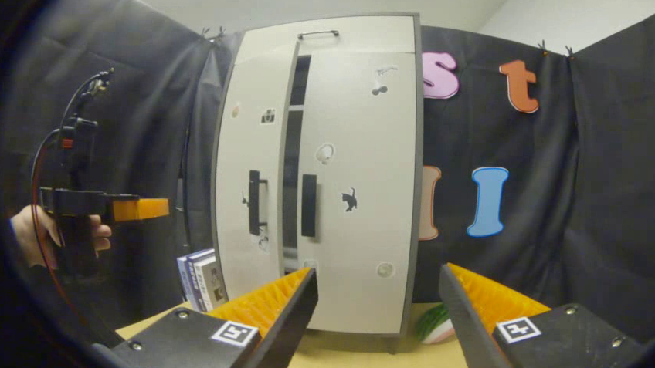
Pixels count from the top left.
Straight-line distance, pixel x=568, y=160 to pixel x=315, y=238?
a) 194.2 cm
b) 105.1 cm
b

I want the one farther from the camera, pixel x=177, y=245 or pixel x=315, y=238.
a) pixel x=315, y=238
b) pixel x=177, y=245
b

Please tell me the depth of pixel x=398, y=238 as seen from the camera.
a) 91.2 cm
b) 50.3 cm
b

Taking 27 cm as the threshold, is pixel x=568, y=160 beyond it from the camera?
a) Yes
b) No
a

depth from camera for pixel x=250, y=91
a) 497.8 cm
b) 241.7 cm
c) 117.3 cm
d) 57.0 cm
d

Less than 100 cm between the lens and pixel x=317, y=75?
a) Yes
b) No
a

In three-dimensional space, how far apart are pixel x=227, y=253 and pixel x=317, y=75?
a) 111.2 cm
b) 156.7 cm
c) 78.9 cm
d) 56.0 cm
d

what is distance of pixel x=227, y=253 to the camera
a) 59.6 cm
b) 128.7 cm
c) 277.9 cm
a

